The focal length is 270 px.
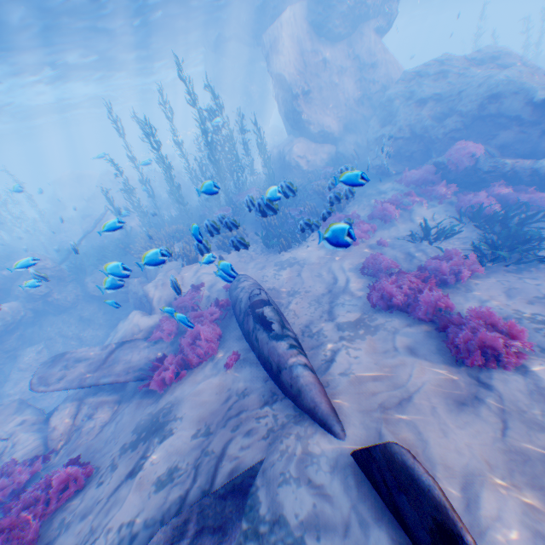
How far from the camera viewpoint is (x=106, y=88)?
32812 millimetres

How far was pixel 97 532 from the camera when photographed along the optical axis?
12.8 ft

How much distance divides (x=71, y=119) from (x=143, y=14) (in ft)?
126

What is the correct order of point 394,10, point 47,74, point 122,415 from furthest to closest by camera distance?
1. point 47,74
2. point 394,10
3. point 122,415

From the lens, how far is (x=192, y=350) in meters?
7.76

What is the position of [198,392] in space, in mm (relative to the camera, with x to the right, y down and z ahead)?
(-1716, 2787, 6348)

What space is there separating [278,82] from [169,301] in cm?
1564

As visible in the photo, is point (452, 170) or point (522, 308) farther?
point (452, 170)

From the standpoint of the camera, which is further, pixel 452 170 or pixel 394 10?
pixel 394 10

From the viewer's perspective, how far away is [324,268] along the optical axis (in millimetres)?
10555

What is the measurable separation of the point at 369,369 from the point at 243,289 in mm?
5251

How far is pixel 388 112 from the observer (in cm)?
1625

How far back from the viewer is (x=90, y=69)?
24.5 meters

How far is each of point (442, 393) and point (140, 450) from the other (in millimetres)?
5505

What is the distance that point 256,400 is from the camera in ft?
17.7

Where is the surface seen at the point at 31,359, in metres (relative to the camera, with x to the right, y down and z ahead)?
(-12.60, 4.55, 14.22)

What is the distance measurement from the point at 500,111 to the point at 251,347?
1448cm

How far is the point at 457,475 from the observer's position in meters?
2.95

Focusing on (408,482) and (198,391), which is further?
(198,391)

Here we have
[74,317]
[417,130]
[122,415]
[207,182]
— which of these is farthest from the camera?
[74,317]

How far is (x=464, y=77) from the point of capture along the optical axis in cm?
1395

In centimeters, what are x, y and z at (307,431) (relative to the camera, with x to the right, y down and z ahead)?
(53, 237, 407)

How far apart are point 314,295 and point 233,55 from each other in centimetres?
2849
